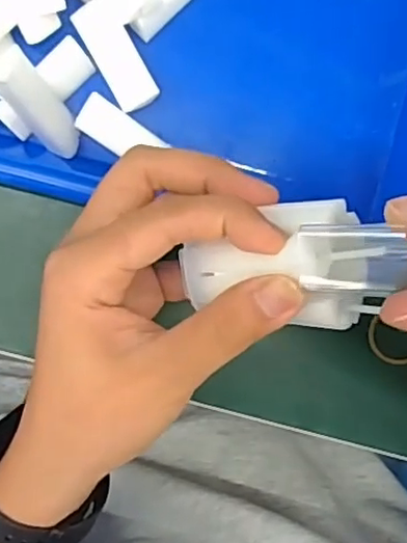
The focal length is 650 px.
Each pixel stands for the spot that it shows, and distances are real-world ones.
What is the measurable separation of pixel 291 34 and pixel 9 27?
12.6 centimetres

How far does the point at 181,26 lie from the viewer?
11.28 inches

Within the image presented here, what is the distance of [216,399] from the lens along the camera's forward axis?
12.13 inches

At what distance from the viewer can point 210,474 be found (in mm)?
379

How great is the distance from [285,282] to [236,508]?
0.170 m

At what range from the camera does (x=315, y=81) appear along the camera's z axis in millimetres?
305

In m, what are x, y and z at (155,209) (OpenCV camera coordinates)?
(-0.015, -0.019, 0.203)

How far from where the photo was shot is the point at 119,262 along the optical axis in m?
0.205

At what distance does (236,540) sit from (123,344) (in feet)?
0.511

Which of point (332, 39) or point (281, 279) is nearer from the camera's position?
point (281, 279)

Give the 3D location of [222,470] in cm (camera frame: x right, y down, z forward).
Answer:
(1.1, 11.7, 37.9)

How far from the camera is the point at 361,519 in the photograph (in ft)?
1.212

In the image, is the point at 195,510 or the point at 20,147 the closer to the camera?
the point at 20,147

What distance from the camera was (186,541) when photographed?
33.6 centimetres

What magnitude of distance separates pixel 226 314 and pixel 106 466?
0.075 metres

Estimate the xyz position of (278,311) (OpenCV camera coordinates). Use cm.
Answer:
(2.4, 1.3, 20.2)

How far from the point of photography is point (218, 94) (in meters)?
0.296

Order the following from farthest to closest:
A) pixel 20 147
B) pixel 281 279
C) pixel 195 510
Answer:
pixel 195 510
pixel 20 147
pixel 281 279

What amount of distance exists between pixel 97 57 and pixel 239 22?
0.069 m

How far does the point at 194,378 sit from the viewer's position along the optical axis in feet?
0.708

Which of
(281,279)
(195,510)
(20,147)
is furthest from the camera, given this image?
(195,510)

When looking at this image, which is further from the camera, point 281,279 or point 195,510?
point 195,510

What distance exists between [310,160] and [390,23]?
7.5cm
